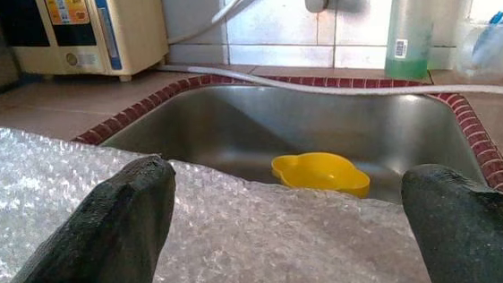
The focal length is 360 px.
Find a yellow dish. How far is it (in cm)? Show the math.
Pixel: (319, 173)
Opposite edges: (271, 164), (369, 178)
Size in pixels = √((369 − 271)² + (178 − 164)²) = 99 px
True size ≈ 14.2 cm
Distance from the camera = focal length × true size ÷ size in pixels = 360 × 14.2 ÷ 99 = 51.6 cm
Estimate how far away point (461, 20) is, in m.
0.54
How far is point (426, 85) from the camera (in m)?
0.52
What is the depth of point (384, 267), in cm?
16.6
